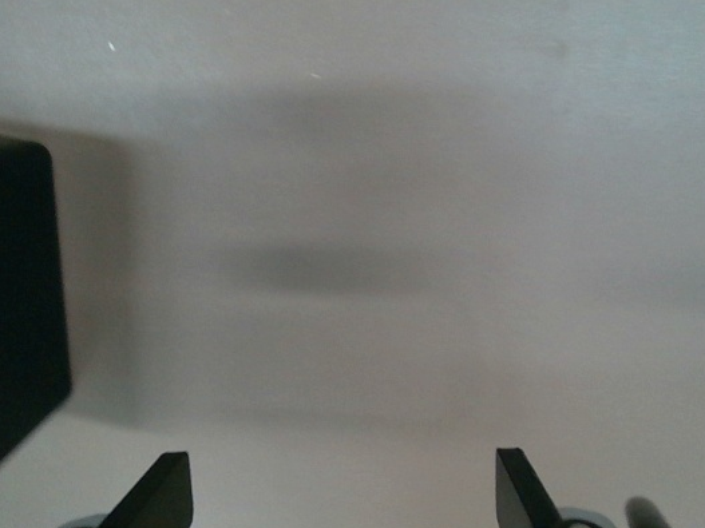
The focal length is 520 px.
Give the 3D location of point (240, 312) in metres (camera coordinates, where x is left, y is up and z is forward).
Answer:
(0.084, -0.036, 0.394)

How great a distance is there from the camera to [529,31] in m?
0.293

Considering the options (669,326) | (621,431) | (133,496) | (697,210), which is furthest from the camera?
(621,431)

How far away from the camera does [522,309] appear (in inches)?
13.52

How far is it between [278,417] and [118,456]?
0.166m

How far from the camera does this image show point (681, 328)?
1.060 feet

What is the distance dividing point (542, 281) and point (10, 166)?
0.356 metres

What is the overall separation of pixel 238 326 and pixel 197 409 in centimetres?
9.0

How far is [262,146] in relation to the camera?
351mm

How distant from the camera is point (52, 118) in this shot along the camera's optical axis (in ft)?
1.242

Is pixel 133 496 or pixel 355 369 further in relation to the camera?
pixel 355 369

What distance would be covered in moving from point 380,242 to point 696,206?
196mm

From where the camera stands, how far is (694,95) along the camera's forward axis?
0.927 feet

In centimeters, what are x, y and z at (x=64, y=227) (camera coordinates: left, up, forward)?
(22.0, 2.8, 40.5)

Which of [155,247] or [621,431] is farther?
[155,247]

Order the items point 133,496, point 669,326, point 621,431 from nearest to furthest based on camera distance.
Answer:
point 133,496 < point 669,326 < point 621,431

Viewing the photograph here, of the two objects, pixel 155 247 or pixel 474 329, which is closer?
pixel 474 329

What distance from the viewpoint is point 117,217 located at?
393 mm

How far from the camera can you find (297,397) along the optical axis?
406 millimetres

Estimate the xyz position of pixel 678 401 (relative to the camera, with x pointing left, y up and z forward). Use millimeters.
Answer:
(-222, -94, 337)

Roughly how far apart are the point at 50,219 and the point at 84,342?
10.6cm

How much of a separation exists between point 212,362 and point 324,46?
0.251 m

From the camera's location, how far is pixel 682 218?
0.303 m
